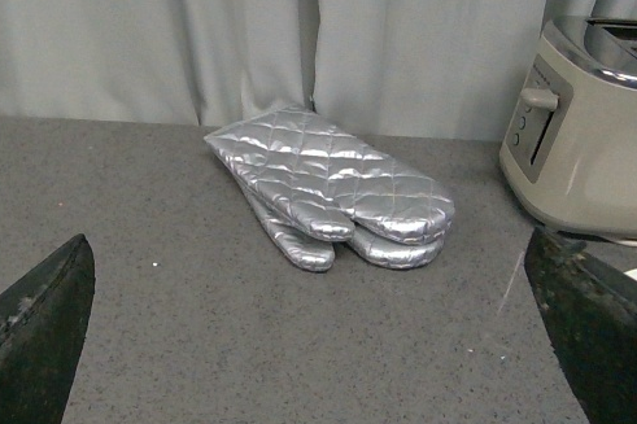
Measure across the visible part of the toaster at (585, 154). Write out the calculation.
Actual size ≈ 22.9 cm
Edges: (585, 18), (585, 232)
Size in pixels = 232 - 18 = 214 px
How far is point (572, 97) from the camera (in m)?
0.47
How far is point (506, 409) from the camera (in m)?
0.37
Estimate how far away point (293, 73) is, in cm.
64.8
